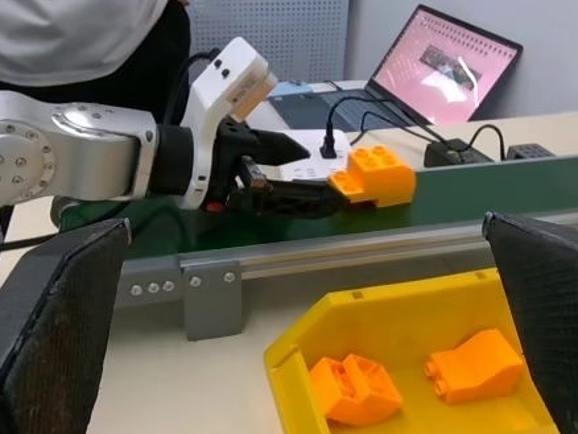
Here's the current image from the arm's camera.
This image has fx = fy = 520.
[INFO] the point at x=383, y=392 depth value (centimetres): 34
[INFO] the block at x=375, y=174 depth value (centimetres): 41
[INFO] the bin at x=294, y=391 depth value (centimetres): 32
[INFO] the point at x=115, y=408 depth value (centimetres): 34
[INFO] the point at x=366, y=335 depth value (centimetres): 34
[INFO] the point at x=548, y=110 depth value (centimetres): 90
